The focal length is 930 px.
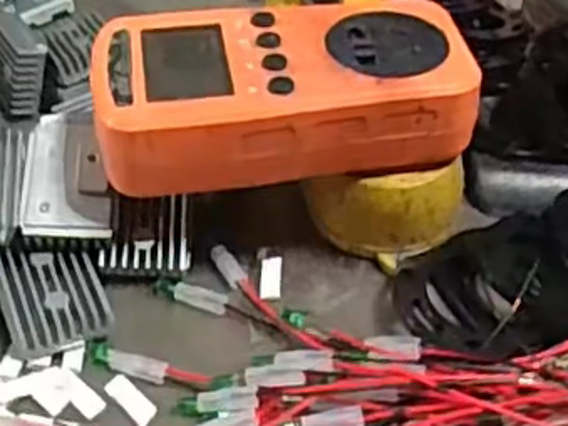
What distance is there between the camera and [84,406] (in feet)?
0.969

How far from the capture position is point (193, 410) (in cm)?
29.2

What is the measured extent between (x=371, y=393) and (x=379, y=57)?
11.1 cm

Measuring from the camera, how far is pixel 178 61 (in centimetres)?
31.7

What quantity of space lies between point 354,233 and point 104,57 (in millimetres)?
107

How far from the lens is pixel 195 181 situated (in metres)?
0.304

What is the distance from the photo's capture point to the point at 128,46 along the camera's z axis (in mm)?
320

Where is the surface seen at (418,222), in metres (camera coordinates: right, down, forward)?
(0.047, 0.003, 0.328)

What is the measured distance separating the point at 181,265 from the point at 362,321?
68 mm

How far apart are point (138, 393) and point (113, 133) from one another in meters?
0.083

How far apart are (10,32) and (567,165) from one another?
0.801 feet

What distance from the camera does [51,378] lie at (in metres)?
0.303

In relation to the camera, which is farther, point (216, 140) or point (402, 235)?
point (402, 235)

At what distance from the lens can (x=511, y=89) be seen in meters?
0.403

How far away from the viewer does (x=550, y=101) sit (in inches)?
15.19

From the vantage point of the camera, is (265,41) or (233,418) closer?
(233,418)

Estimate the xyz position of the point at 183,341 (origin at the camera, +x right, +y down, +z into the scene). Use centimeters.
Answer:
(-3.4, 4.4, 32.0)

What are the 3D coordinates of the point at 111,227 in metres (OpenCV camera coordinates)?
(-0.060, 0.005, 0.324)

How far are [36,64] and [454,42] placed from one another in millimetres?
183

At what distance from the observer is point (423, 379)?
28.5 cm
